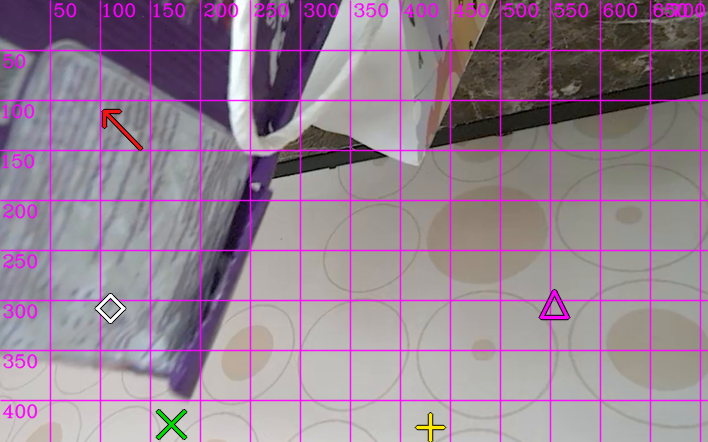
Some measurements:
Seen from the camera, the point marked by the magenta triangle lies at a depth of eighteen inches.
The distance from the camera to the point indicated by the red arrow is four inches.
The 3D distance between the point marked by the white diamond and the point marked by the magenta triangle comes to sixteen inches.
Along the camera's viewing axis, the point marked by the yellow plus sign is sixteen inches out.
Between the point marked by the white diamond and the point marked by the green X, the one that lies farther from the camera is the point marked by the green X.
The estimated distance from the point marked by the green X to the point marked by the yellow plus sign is ten inches.
